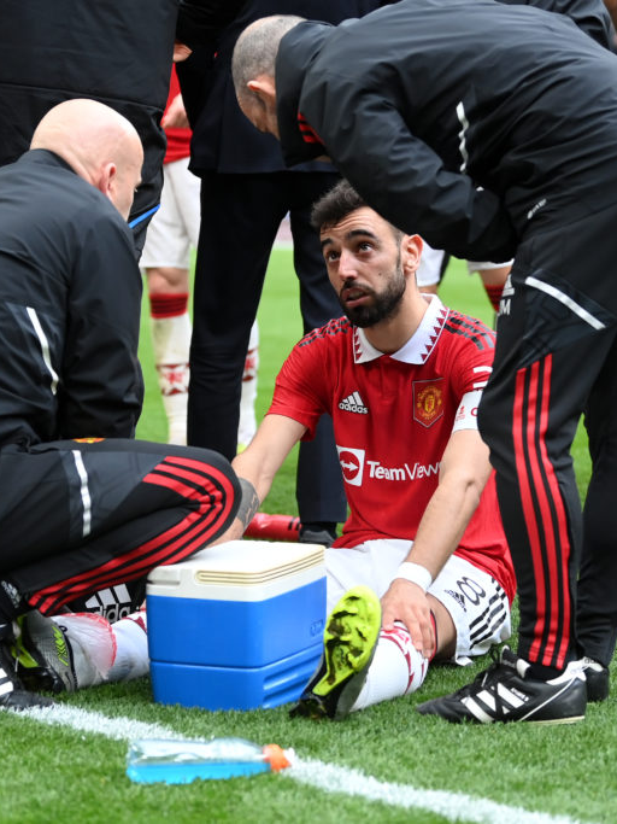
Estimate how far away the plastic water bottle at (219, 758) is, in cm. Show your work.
Edge pixels: (126, 761), (292, 759)
Physical size ≈ 29.9 cm
Size in pixels = √((292 − 126)² + (761 − 759)²) = 166 px
Focal length ≈ 3030 px
Depth = focal length × physical size ÷ size in pixels = 3030 × 29.9 ÷ 166 = 545.8 cm
